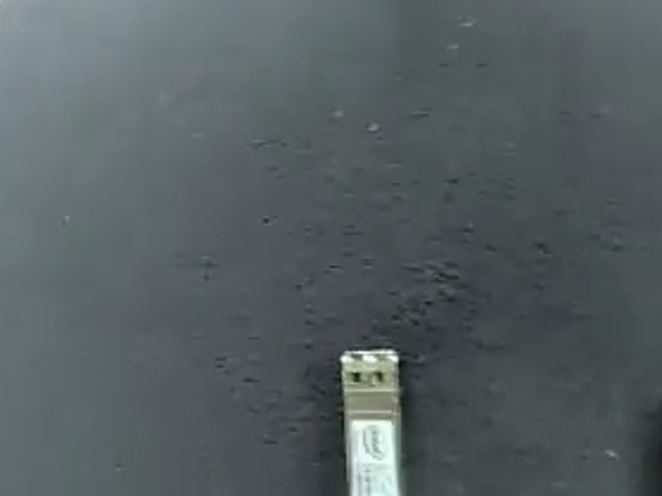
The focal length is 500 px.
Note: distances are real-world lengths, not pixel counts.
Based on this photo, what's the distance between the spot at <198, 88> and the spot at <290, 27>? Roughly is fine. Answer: Roughly 4 cm.
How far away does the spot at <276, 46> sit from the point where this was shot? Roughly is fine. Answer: Roughly 17 cm.
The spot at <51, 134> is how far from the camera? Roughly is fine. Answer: Roughly 19 cm.
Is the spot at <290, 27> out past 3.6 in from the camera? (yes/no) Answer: Yes.
